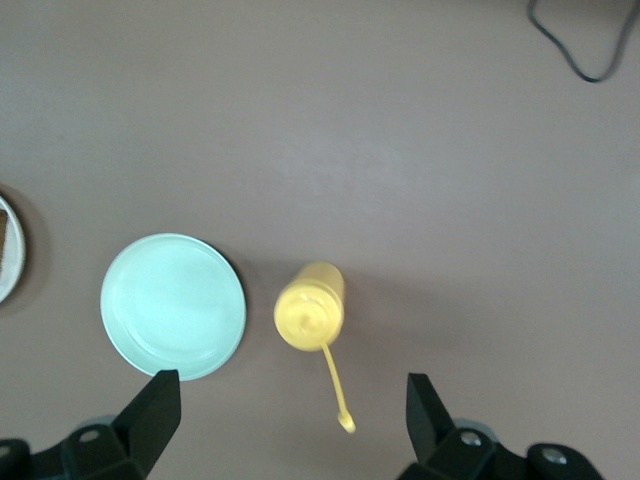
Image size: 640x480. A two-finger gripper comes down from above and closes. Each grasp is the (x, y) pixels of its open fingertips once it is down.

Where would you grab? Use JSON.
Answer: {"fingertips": [[269, 323], [356, 315]]}

